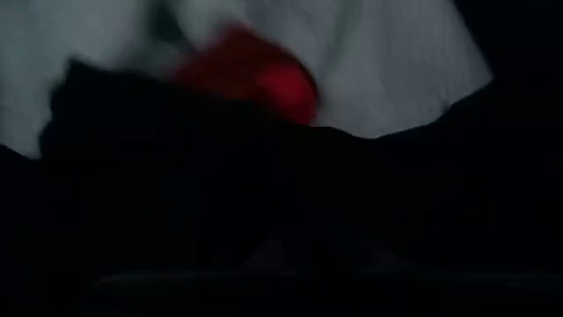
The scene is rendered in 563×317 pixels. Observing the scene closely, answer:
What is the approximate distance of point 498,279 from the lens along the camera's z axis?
36 mm

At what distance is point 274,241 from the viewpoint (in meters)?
0.07

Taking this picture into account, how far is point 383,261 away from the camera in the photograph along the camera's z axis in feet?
0.20

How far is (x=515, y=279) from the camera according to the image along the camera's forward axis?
0.04 metres

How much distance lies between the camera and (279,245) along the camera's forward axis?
0.07 meters

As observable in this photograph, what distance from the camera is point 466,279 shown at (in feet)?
0.12

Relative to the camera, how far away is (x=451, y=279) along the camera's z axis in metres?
0.04
